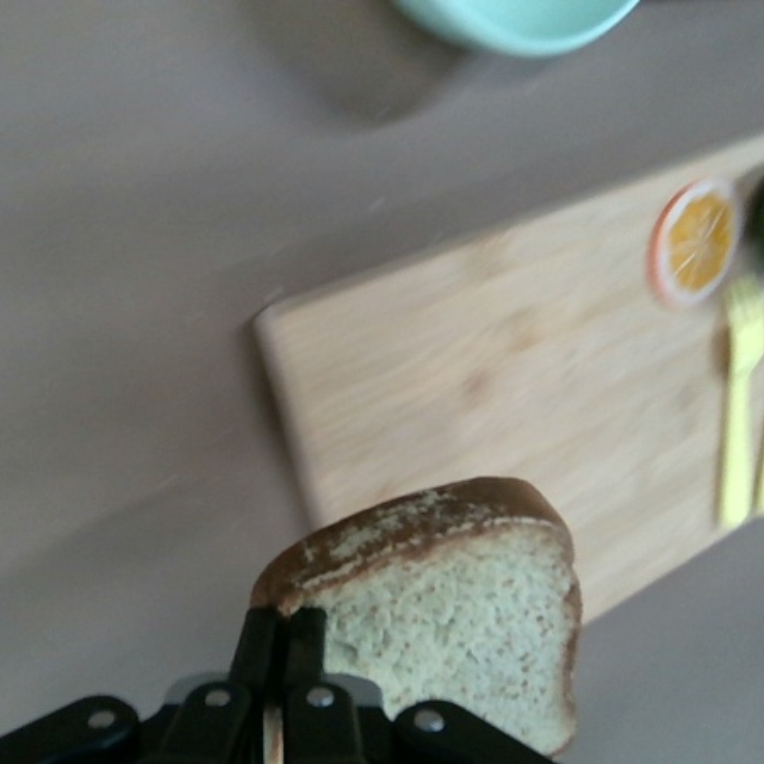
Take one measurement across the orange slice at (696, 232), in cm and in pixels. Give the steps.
Actual size ≈ 6.0 cm
Edges: (673, 304), (715, 178)
Size in pixels = √((715 − 673)² + (304 − 178)²) = 133 px
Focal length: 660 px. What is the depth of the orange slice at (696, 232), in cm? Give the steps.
Distance = focal length × actual size ÷ size in pixels = 660 × 6.0 ÷ 133 = 29.8 cm
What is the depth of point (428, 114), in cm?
25.4
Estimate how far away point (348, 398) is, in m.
0.263
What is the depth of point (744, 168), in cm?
31.4
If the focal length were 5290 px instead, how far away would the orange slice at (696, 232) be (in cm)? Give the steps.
Distance = focal length × actual size ÷ size in pixels = 5290 × 6.0 ÷ 133 = 238.6 cm
